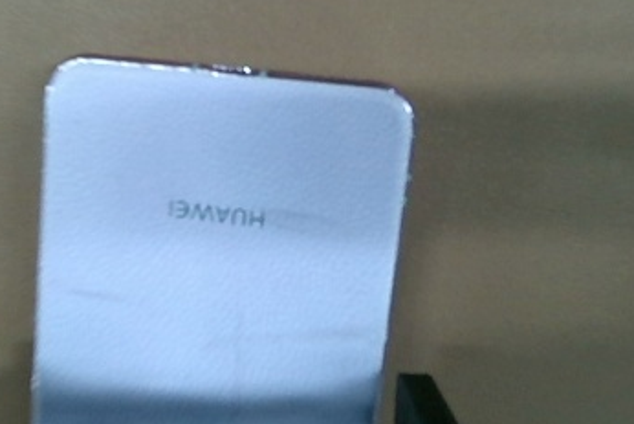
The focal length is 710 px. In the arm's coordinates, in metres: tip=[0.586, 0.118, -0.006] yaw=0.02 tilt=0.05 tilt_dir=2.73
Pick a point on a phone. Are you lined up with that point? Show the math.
Phone: pixel (222, 268)
Where the gripper would land: (196, 391)
Gap right in the picture ≈ 0.008 m
Gap up in the picture ≈ 0.033 m
Picture right, in the arm's axes = (cos(yaw), sin(yaw)) = (cos(0.02), sin(0.02)) = (1.000, 0.020)
Picture up, in the arm's axes = (-sin(yaw), cos(yaw)) = (-0.020, 1.000)
Move = gap right × picture right + gap up × picture up = 0.008 × (1.000, 0.020) + 0.033 × (-0.020, 1.000) = (0.007, 0.033) m
New position = tip + move = (0.586, 0.118) + (0.007, 0.033) = (0.593, 0.151) m
Distance to move = √(0.007² + 0.033²) = 0.034 m
Lined up (within 0.02 m)? 0.034 ≥ 0.02, so no
